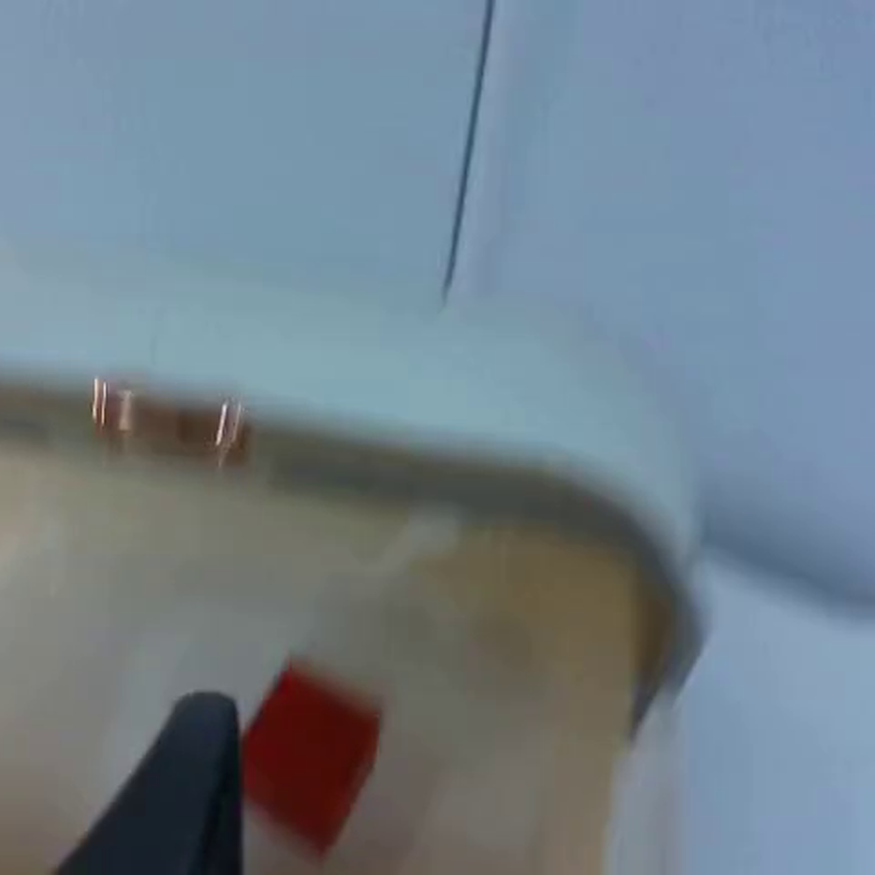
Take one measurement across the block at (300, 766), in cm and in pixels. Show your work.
True size ~ 6.6 cm
Edges: (272, 822), (340, 690)
Size in the image = sqrt((340 - 272)**2 + (822 - 690)**2) = 148 px
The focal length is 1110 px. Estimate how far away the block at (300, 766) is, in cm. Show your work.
Distance from the camera = focal length * true size / size in the image = 1110 * 6.6 / 148 = 49.5 cm
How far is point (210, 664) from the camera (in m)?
0.554
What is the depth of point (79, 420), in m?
0.366
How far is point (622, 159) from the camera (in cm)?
48.1
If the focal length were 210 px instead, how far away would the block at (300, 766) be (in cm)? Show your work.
Distance from the camera = focal length * true size / size in the image = 210 * 6.6 / 148 = 9.4 cm
